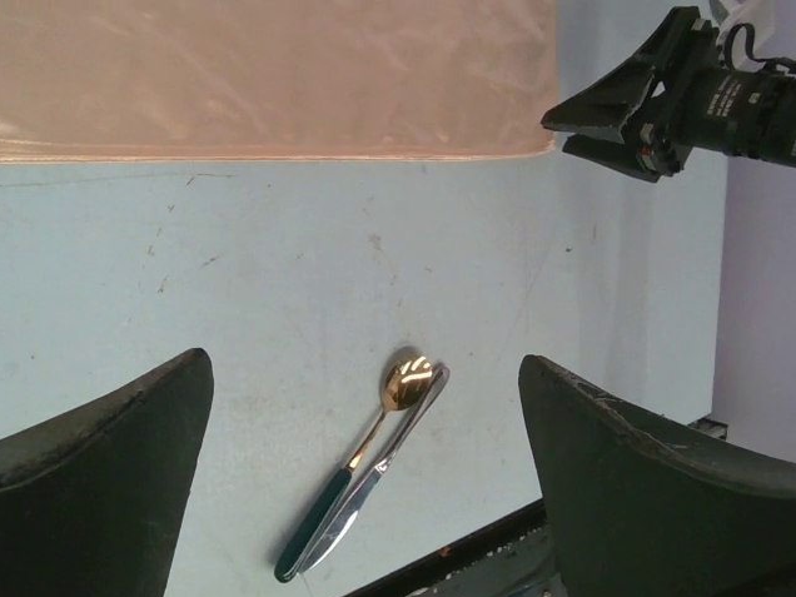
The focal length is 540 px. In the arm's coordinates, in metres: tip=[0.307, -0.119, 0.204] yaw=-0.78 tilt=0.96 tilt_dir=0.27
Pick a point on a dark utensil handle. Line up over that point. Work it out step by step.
Dark utensil handle: pixel (331, 494)
Where the gripper would land: (166, 309)
Error right in the image ≈ 0.110 m
Error up in the image ≈ -0.141 m
Image right, in the arm's axes = (cos(yaw), sin(yaw)) = (cos(-0.78), sin(-0.78)) = (0.711, -0.703)
Image up, in the arm's axes = (-sin(yaw), cos(yaw)) = (0.703, 0.711)
Move = error right × image right + error up × image up = 0.110 × (0.711, -0.703) + (-0.141) × (0.703, 0.711) = (-0.021, -0.178) m
Goal = tip + move = (0.307, -0.119) + (-0.021, -0.178) = (0.286, -0.297) m
Length of the move = √((-0.021)² + (-0.178)²) = 0.179 m
Lined up before moving (within 0.02 m)? 0.179 ≥ 0.02, so no
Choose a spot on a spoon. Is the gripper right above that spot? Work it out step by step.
Spoon: pixel (407, 382)
Where the gripper would land: (166, 309)
Error right in the image ≈ 0.176 m
Error up in the image ≈ -0.067 m
Image right, in the arm's axes = (cos(yaw), sin(yaw)) = (cos(-0.78), sin(-0.78)) = (0.711, -0.703)
Image up, in the arm's axes = (-sin(yaw), cos(yaw)) = (0.703, 0.711)
Move = error right × image right + error up × image up = 0.176 × (0.711, -0.703) + (-0.067) × (0.703, 0.711) = (0.078, -0.171) m
Goal = tip + move = (0.307, -0.119) + (0.078, -0.171) = (0.385, -0.290) m
Length of the move = √(0.078² + (-0.171)²) = 0.188 m
Lined up (within 0.02 m)? 0.188 ≥ 0.02, so no
